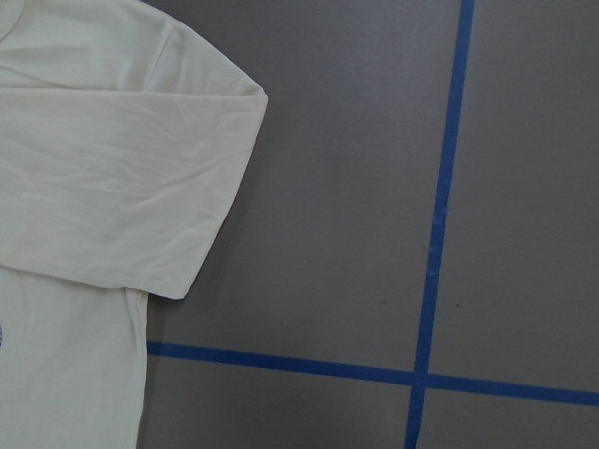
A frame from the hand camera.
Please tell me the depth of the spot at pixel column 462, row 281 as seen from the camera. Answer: About 12.4 inches.
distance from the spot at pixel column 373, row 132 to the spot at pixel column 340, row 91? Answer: About 1.5 inches.
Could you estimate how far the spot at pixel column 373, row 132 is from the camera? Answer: About 12.5 inches.
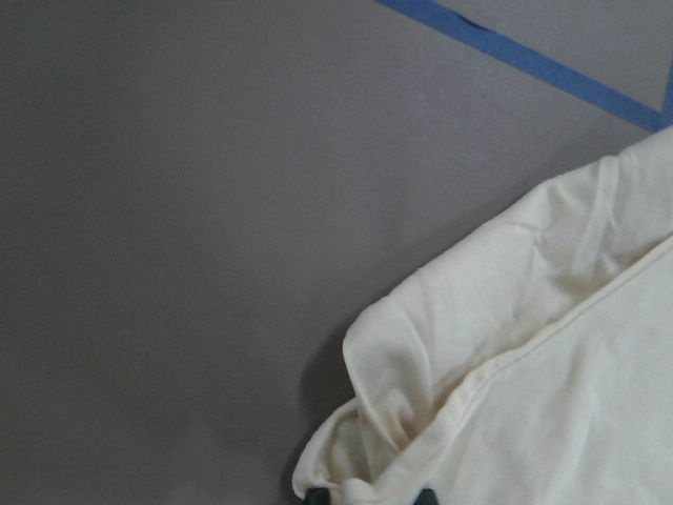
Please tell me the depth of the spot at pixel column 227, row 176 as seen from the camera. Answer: About 6.2 inches.
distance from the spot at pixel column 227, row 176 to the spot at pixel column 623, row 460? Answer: About 6.9 inches.
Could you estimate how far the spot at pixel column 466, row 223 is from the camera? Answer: About 6.9 inches.
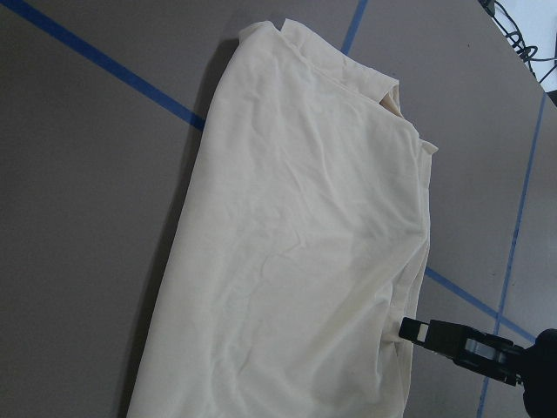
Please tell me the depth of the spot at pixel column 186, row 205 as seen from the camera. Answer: About 12.1 inches.
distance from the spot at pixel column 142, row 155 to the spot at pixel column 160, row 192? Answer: About 1.2 inches.
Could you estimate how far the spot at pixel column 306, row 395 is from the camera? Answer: About 14.5 inches.
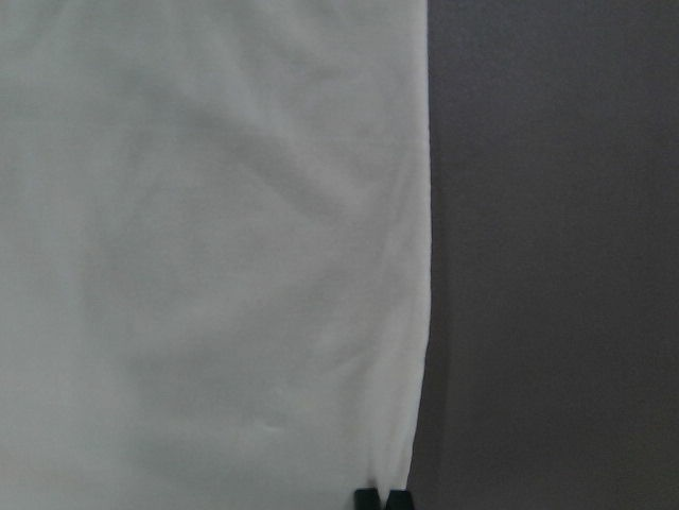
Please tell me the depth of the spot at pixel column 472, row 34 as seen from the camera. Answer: About 6.0 inches.
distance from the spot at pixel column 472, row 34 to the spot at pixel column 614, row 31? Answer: About 1.8 inches.
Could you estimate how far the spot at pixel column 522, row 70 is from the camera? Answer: About 6.0 inches.
